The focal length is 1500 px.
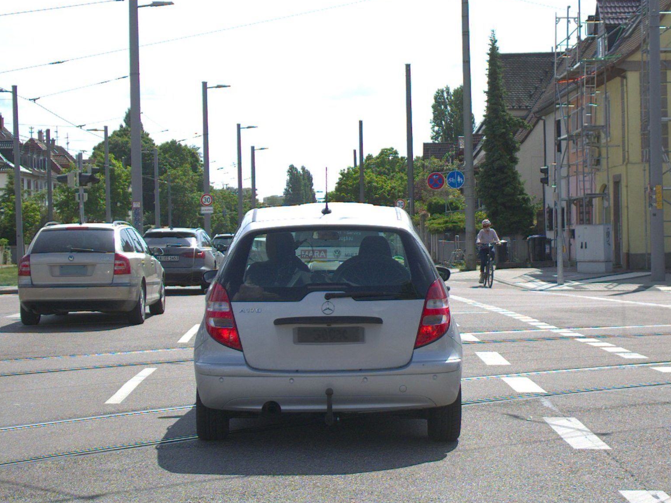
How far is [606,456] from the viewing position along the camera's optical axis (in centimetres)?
961

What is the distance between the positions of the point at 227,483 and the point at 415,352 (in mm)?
1409

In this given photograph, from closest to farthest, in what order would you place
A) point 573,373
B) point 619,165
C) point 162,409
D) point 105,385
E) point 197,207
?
point 162,409, point 105,385, point 573,373, point 619,165, point 197,207

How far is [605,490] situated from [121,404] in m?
4.94

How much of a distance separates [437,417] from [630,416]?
2853mm

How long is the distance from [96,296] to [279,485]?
11954 mm

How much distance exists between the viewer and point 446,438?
980 centimetres

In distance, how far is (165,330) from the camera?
2038 cm

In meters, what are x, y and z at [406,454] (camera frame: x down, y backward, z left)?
(1.26, -9.39, -0.44)

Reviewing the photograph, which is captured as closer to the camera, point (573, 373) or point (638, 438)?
point (638, 438)

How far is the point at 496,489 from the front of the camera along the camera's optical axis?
8721 mm

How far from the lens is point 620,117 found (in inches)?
1920

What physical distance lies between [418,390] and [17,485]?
2408 millimetres

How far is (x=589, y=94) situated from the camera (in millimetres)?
52674

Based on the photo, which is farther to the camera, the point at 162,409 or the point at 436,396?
the point at 162,409

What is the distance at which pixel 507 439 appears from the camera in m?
10.3

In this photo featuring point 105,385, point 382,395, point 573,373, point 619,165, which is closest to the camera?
point 382,395

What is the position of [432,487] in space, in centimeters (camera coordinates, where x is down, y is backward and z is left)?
(132, -846, -55)

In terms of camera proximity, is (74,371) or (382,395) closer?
(382,395)

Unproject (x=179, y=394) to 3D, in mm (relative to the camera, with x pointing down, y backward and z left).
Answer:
(1221, -12912, 1340)

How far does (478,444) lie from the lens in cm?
995

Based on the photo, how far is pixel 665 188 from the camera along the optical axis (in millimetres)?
39264

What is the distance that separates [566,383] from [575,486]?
5166 mm
